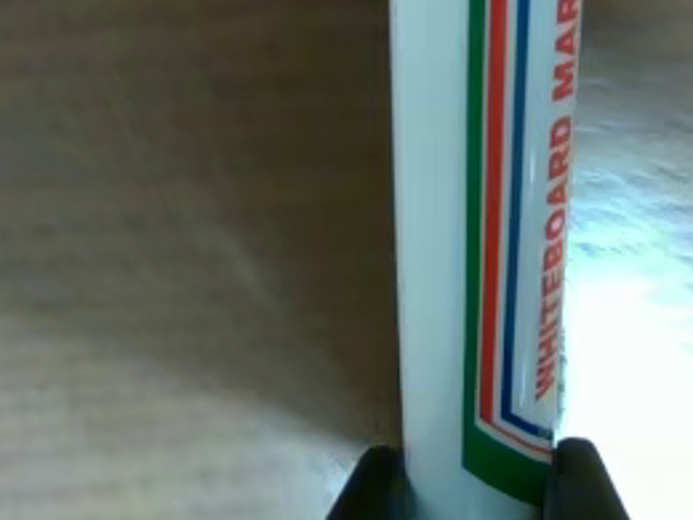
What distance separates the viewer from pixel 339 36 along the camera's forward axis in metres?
0.082

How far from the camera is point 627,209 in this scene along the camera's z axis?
0.089 meters

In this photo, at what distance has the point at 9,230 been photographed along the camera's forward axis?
0.305 feet

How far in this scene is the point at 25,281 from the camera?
0.096m

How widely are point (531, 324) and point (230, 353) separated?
1.51 inches

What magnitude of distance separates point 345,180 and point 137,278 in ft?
0.081

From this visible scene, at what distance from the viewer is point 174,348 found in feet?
0.326

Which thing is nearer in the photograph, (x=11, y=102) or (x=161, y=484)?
(x=11, y=102)

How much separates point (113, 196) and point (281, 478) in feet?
0.131

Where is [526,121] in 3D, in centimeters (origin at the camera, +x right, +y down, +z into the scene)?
(1.4, -1.1, 6.6)

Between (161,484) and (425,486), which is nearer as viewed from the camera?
(425,486)

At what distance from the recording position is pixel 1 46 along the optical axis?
84 millimetres

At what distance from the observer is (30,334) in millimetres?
99

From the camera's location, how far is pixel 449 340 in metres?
0.075

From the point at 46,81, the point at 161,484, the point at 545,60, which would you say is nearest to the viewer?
the point at 545,60

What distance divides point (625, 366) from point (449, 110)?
46 mm

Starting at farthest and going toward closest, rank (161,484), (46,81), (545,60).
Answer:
(161,484) → (46,81) → (545,60)

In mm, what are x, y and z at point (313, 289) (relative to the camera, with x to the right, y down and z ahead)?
(-3, 3, 95)

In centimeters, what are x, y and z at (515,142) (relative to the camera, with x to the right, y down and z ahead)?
(1.3, -0.9, 6.7)

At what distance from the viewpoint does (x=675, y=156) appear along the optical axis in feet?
0.283

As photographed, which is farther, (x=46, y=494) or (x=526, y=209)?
(x=46, y=494)

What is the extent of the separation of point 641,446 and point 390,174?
0.154 ft
